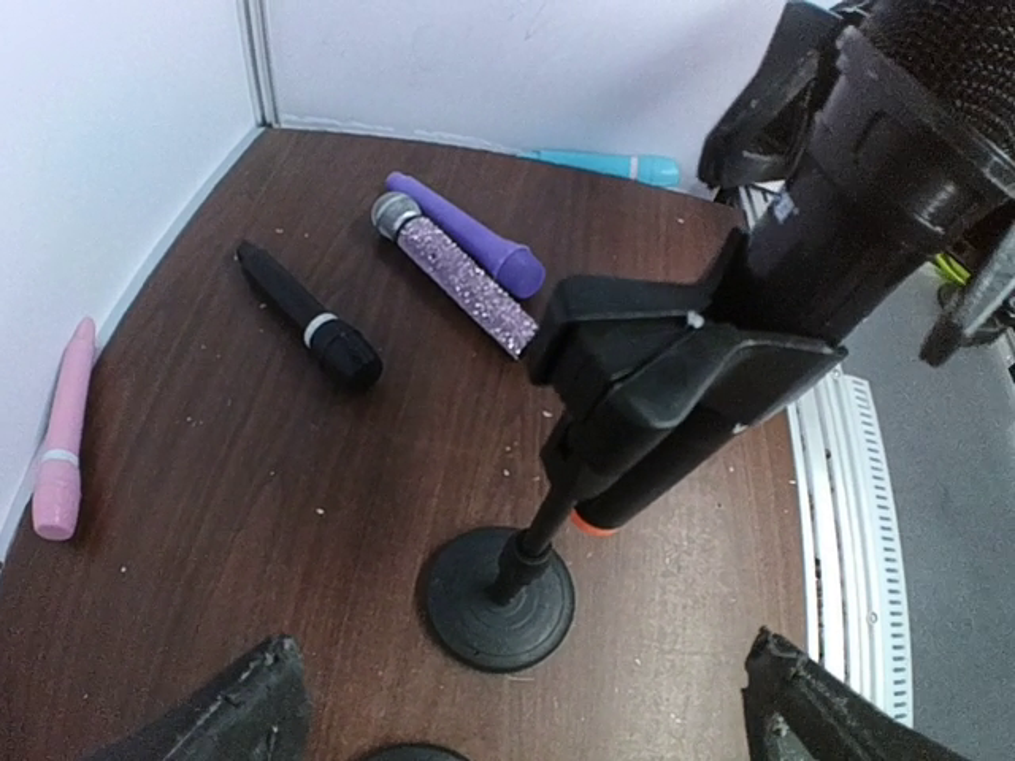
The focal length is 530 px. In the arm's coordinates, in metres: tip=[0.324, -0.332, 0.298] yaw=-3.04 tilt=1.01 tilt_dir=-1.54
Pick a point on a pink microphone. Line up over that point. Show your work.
Pink microphone: at (57, 479)
Spot straight below the gripper: (483, 698)
Gap right in the image ≈ -0.362 m
Gap up in the image ≈ 0.110 m
Image right, in the arm's axes = (cos(yaw), sin(yaw)) = (cos(-3.04), sin(-3.04)) = (-0.995, -0.101)
Image up, in the arm's axes = (-sin(yaw), cos(yaw)) = (0.101, -0.995)
Move = gap right · image right + gap up · image up = -0.362 · (-0.995, -0.101) + 0.110 · (0.101, -0.995) = (0.371, -0.073) m
Target = tip + move = (0.324, -0.332) + (0.371, -0.073) = (0.695, -0.405) m
Length of the move = √(0.371² + (-0.073)²) = 0.378 m
Already lined up (within 0.02 m)? 0.378 ≥ 0.02, so no
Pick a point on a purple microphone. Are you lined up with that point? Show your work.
Purple microphone: at (509, 260)
Spot straight below the gripper: (483, 698)
Gap right in the image ≈ 0.008 m
Gap up in the image ≈ 0.374 m
Image right, in the arm's axes = (cos(yaw), sin(yaw)) = (cos(-3.04), sin(-3.04)) = (-0.995, -0.101)
Image up, in the arm's axes = (-sin(yaw), cos(yaw)) = (0.101, -0.995)
Move = gap right · image right + gap up · image up = 0.008 · (-0.995, -0.101) + 0.374 · (0.101, -0.995) = (0.030, -0.373) m
Target = tip + move = (0.324, -0.332) + (0.030, -0.373) = (0.354, -0.705) m
Length of the move = √(0.030² + (-0.373)²) = 0.374 m
Lined up (within 0.02 m)? 0.374 ≥ 0.02, so no
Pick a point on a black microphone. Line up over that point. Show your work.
Black microphone: at (907, 162)
Spot straight below the gripper: (483, 698)
Gap right in the image ≈ 0.087 m
Gap up in the image ≈ 0.096 m
Image right, in the arm's axes = (cos(yaw), sin(yaw)) = (cos(-3.04), sin(-3.04)) = (-0.995, -0.101)
Image up, in the arm's axes = (-sin(yaw), cos(yaw)) = (0.101, -0.995)
Move = gap right · image right + gap up · image up = 0.087 · (-0.995, -0.101) + 0.096 · (0.101, -0.995) = (-0.077, -0.104) m
Target = tip + move = (0.324, -0.332) + (-0.077, -0.104) = (0.247, -0.436) m
Length of the move = √((-0.077)² + (-0.104)²) = 0.129 m
Already lined up (within 0.02 m)? 0.129 ≥ 0.02, so no
